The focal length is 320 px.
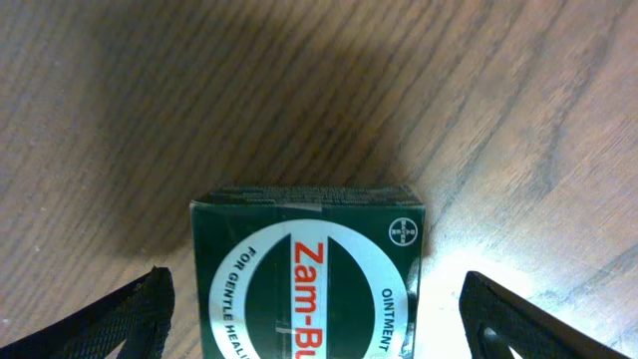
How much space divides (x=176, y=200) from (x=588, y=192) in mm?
140

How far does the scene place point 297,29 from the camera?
0.102 m

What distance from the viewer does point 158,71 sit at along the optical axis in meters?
0.106

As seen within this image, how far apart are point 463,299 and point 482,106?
0.061 metres

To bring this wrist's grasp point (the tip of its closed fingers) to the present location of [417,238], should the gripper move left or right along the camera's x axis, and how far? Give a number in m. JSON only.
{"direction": "right", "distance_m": 0.027}

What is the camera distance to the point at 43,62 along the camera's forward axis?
108mm

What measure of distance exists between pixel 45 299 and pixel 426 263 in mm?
143

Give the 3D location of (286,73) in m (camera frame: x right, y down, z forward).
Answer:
(-0.010, -0.034, 0.104)

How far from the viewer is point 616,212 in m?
0.107

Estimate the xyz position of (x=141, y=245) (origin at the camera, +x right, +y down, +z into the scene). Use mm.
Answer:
(-63, 25, 116)

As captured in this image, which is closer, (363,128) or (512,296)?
(512,296)

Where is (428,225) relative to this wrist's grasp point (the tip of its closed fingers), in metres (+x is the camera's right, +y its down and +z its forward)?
(0.039, -0.018, 0.016)

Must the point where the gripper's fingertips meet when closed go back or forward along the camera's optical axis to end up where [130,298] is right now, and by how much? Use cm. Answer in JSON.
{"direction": "back", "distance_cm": 2.1}

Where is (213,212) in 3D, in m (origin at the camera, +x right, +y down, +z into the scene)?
(-0.028, 0.009, 0.087)

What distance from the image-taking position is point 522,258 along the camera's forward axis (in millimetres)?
111

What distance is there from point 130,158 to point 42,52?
45mm

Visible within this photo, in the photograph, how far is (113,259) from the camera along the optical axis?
0.118 metres

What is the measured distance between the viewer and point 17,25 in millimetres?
106

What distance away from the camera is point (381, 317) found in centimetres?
8.9

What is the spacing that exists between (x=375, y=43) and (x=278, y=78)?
0.033 meters

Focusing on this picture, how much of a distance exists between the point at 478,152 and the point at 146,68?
11.3 cm

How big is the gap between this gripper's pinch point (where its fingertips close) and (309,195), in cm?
3.0

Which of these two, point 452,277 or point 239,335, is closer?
point 239,335

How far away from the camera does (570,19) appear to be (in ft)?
0.322
